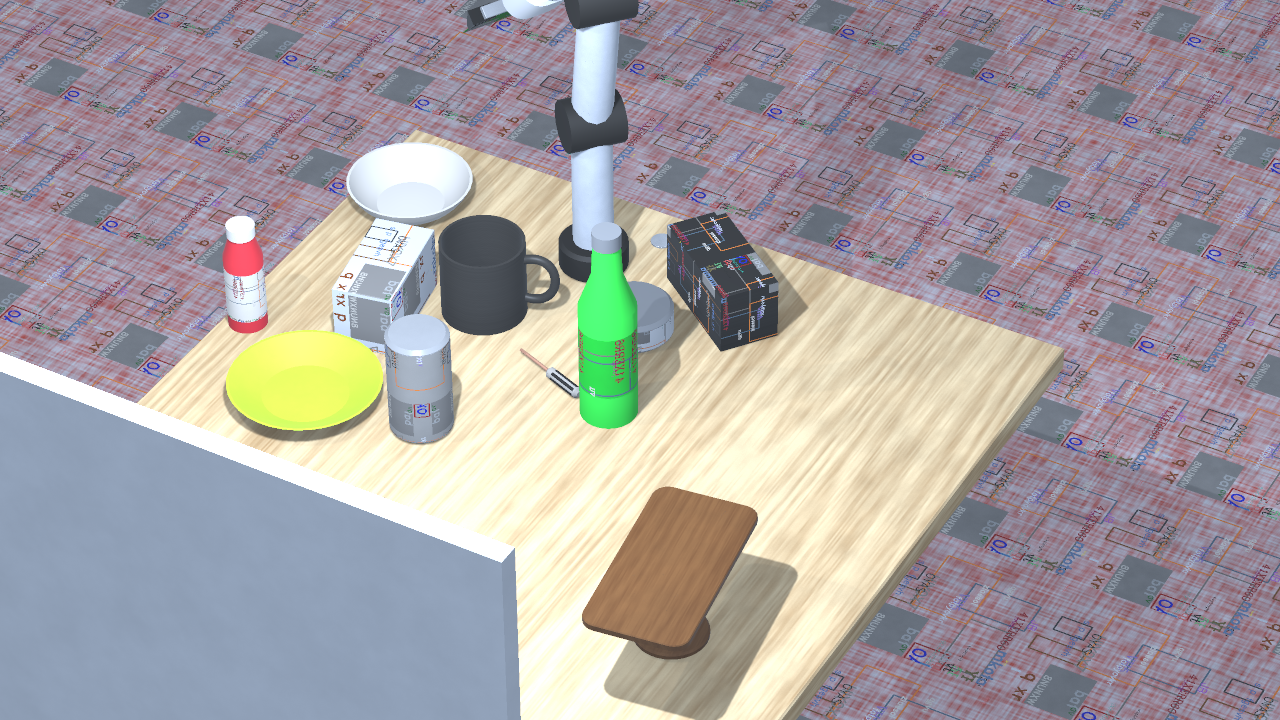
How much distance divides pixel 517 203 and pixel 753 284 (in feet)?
1.156

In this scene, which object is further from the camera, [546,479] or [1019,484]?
[1019,484]

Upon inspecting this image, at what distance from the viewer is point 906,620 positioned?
193.18 inches

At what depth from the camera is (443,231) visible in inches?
168.64

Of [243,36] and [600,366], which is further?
[243,36]

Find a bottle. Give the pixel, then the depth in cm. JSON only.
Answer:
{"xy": [607, 336], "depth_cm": 409.7}

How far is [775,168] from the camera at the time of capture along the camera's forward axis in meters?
5.605

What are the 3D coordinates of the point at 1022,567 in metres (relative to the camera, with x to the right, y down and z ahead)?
(0.465, 0.252, 4.978)

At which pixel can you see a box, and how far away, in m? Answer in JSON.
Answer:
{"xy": [384, 281], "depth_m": 4.242}

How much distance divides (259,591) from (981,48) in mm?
2710

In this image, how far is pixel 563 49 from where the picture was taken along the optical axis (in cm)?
582.6

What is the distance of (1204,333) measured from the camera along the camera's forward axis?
5324 mm

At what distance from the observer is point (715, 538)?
3.908 meters

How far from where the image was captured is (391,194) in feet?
14.680

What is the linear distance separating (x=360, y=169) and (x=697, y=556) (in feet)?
2.589

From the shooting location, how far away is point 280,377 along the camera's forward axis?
13.891ft

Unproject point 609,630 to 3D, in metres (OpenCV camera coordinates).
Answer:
(-0.028, 0.252, 3.812)

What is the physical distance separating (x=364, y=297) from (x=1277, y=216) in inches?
67.97
